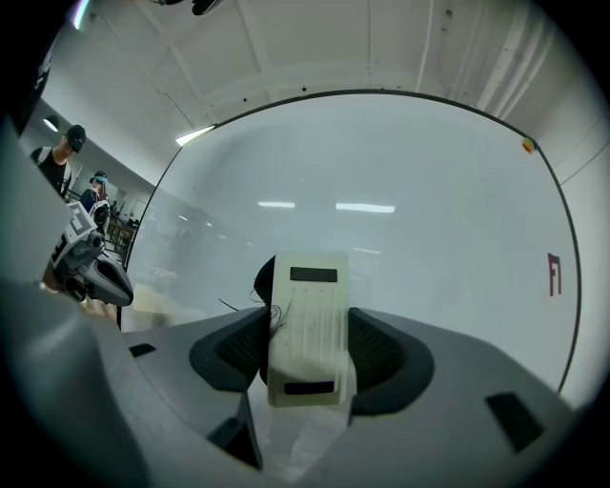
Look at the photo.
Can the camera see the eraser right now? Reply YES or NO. YES
